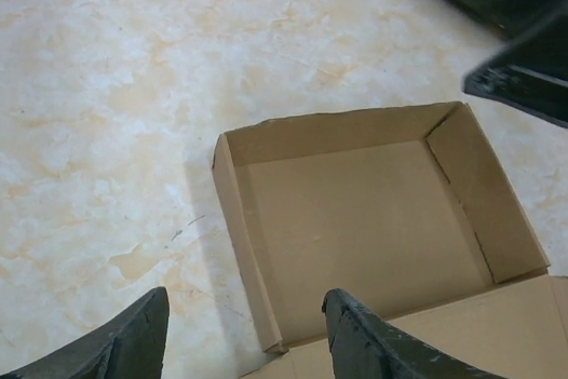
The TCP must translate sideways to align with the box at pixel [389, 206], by 5.6 in right.
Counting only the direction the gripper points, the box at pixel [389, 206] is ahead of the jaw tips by 9.1 in.
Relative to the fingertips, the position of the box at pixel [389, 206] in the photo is higher.
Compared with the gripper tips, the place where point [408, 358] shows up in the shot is lower.
